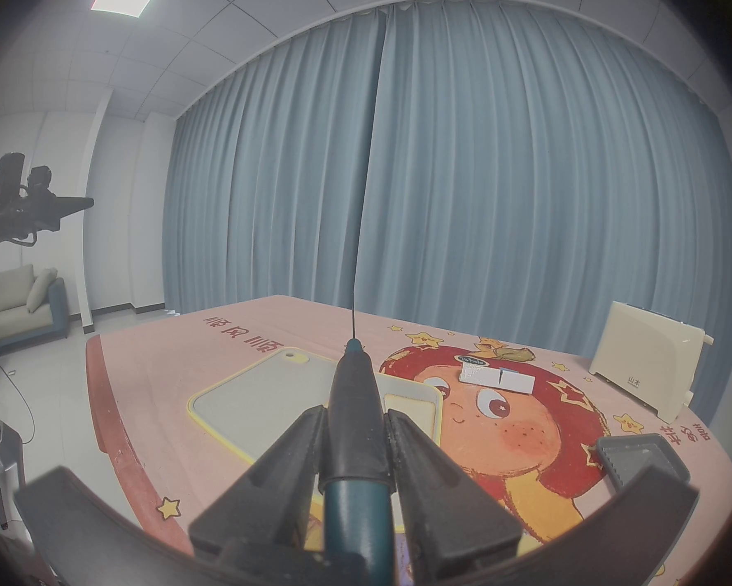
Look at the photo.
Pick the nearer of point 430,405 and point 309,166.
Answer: point 430,405
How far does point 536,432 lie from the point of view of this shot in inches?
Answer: 7.1
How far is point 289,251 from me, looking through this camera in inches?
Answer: 53.0
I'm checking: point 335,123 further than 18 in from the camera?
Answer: yes
